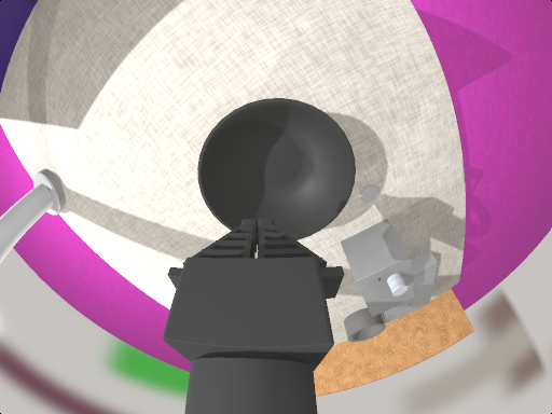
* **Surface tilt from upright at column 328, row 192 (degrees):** 31
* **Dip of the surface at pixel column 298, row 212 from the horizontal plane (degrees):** 55
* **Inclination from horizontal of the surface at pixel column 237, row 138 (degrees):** 44
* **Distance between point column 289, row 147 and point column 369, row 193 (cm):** 12.6
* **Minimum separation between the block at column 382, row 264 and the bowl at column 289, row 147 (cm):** 8.4
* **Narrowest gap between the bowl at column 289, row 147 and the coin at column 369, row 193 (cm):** 6.0
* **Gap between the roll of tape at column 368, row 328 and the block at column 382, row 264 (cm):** 11.6
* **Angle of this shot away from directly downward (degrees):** 32
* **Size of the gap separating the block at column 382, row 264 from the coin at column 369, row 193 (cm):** 4.6
